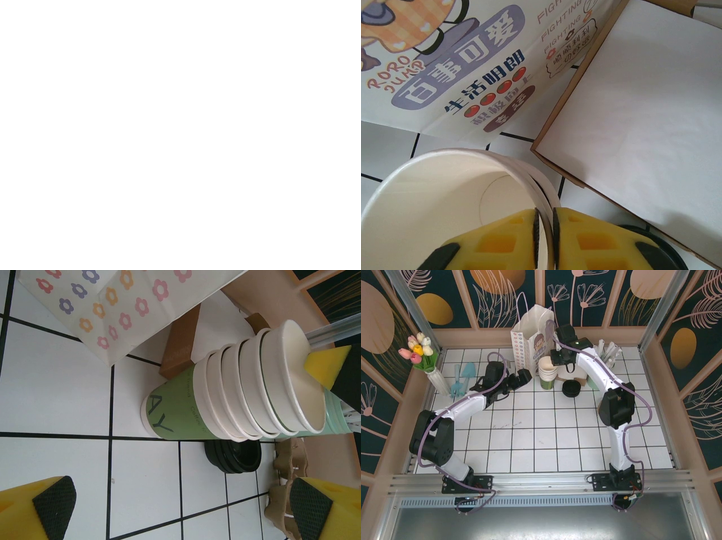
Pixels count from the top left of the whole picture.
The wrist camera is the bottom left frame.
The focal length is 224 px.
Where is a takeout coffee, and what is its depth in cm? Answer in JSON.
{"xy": [211, 397], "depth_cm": 17.7}
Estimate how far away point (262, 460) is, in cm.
45.0
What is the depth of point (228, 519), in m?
0.344
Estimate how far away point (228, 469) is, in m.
0.312
